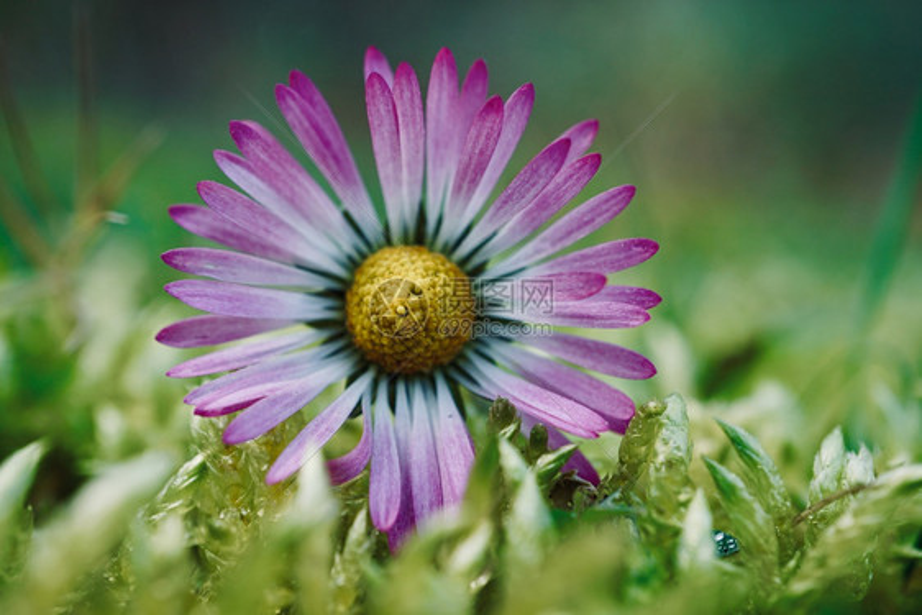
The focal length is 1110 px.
Input: Measure the straight-line distance from the serrated leaf @ (748, 525) to the daisy flower @ (404, 284). Measure in cm.
Output: About 2.0 centimetres
Input: What's the as-the-crow-flies distance from the pollen-covered disc floret @ (409, 309) to the green leaf @ (763, 484), in cm?
Output: About 1.9 centimetres
Input: Report the depth value at the pollen-covered disc floret @ (409, 309). Measure in cm.
Output: About 5.4 centimetres
Input: Next, the distance between the point at (84, 463) and the purple petal @ (440, 130). Measure in cm.
Output: About 2.8 centimetres
Input: How much distance separates the camera from the purple petal @ (440, 130), in cm?
Output: About 5.6 centimetres
